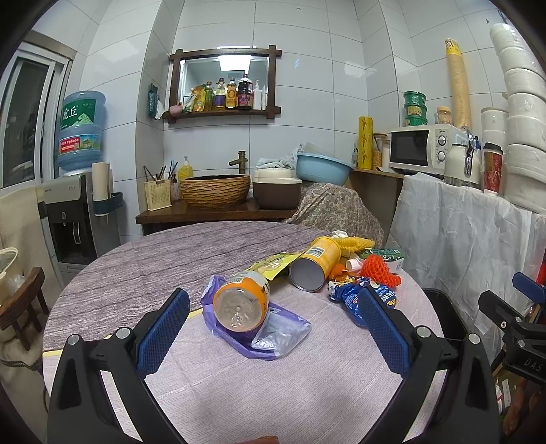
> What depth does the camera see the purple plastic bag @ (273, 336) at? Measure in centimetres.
Approximately 22.6cm.
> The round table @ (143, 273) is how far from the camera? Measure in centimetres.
38.2cm, roughly.
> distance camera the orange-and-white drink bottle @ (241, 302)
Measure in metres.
It's roughly 0.206m from the lens.
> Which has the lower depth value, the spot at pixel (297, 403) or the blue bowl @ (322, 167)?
The spot at pixel (297, 403) is the nearer one.
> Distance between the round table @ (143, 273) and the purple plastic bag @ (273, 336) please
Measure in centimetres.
I'd say 32.4cm.
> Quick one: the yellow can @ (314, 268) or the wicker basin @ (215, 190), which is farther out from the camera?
The wicker basin is further away.
